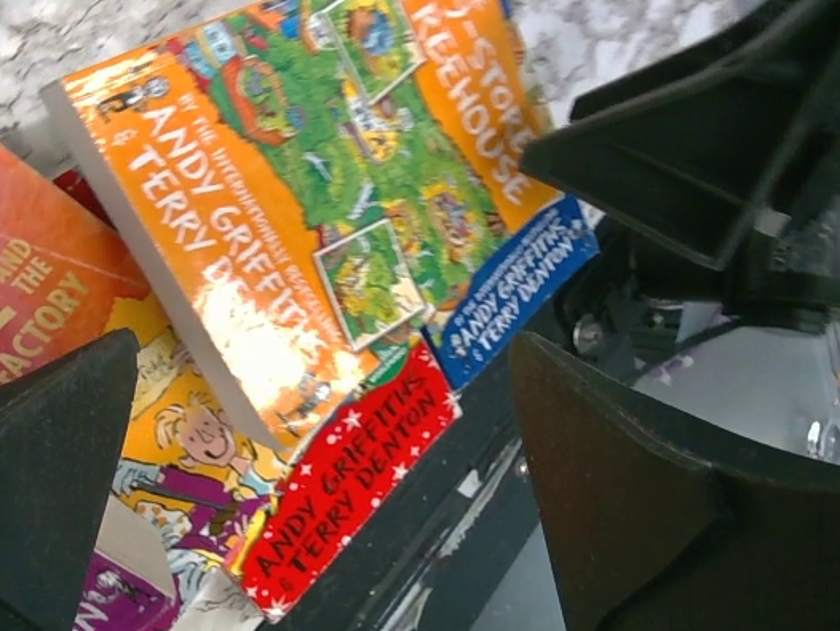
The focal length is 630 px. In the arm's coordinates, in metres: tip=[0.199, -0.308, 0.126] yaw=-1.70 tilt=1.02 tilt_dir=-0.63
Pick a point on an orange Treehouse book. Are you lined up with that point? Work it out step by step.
Orange Treehouse book: pixel (301, 162)
Where the gripper would land if lowered vertically: (218, 323)
Offset right in the picture ~ 0.033 m
Offset up in the picture ~ 0.053 m
Picture right, in the arm's axes = (cos(yaw), sin(yaw)) = (cos(-1.70), sin(-1.70)) = (-0.129, -0.992)
Picture up, in the arm's axes = (-sin(yaw), cos(yaw)) = (0.992, -0.129)
Move = offset right * picture right + offset up * picture up = 0.033 * (-0.129, -0.992) + 0.053 * (0.992, -0.129) = (0.048, -0.040) m
New position = tip + move = (0.199, -0.308) + (0.048, -0.040) = (0.247, -0.348) m
Length of the move = sqrt(0.048**2 + (-0.040)**2) = 0.062 m
Lined up (within 0.02 m)? 0.062 >= 0.02, so no
